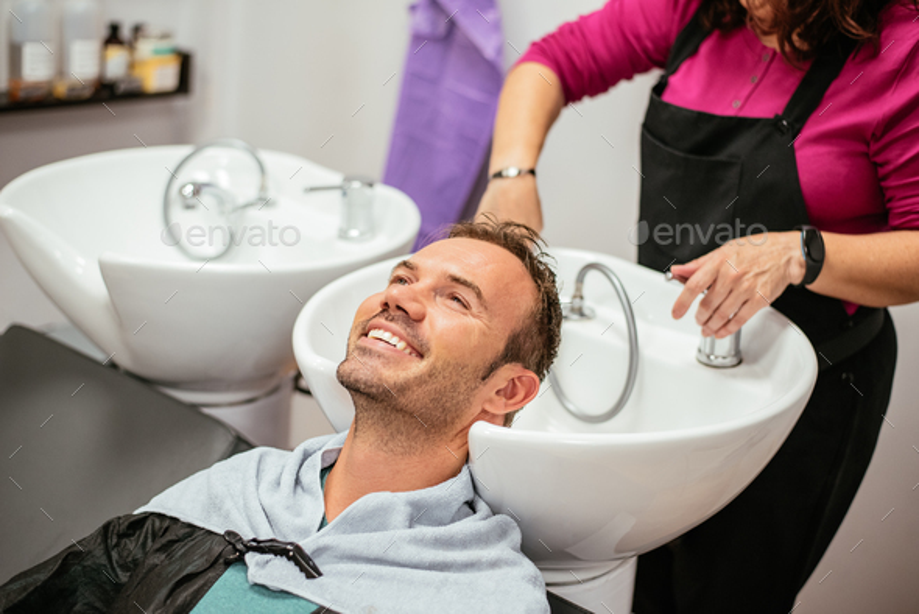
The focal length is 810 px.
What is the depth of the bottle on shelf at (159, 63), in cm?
217.6
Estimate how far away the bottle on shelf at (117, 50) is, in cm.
205.7
